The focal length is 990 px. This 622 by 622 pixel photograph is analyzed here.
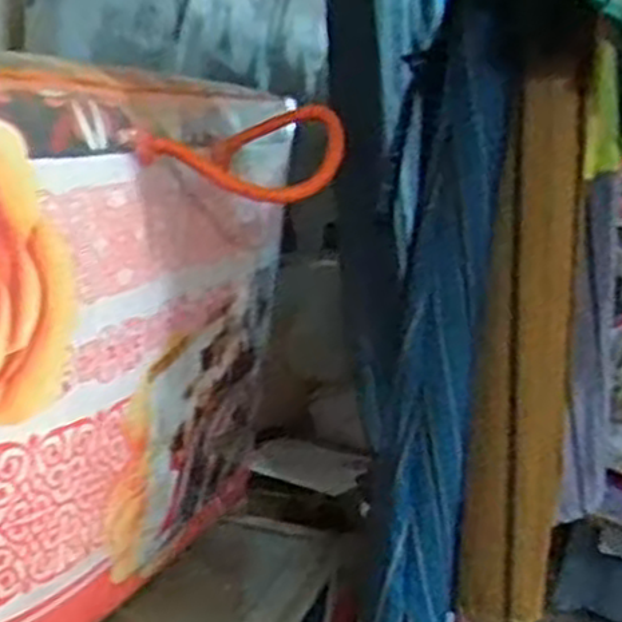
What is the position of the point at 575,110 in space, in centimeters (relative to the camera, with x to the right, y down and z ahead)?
(18.8, -14.1, 75.3)

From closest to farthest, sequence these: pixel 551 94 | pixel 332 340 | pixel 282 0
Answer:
pixel 551 94 → pixel 332 340 → pixel 282 0

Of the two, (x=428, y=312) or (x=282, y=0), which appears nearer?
(x=428, y=312)

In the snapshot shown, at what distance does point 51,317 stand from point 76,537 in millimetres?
173

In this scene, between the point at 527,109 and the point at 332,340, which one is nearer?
the point at 527,109

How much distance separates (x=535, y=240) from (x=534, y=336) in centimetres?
7.2

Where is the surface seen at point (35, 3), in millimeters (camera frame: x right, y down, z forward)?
(-320, -354, 1163)

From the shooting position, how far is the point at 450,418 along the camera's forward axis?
795 millimetres

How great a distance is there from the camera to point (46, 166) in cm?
60.1

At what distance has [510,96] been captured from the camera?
2.485ft

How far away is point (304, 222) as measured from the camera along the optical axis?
50.50 inches

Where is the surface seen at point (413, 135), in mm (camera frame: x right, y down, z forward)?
(87, -150, 894)

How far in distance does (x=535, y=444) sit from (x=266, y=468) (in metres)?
0.45

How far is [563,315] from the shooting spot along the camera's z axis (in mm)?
764

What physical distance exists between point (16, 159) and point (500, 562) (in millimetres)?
502

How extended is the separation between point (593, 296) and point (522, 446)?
32.1cm

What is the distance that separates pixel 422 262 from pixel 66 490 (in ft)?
1.09

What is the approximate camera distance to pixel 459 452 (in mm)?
799

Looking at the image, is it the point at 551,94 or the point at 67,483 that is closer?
the point at 67,483

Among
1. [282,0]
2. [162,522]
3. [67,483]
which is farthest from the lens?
[282,0]

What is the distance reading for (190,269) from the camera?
78.5 centimetres

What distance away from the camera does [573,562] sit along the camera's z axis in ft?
8.80

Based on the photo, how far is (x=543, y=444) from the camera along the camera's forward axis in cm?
80.3
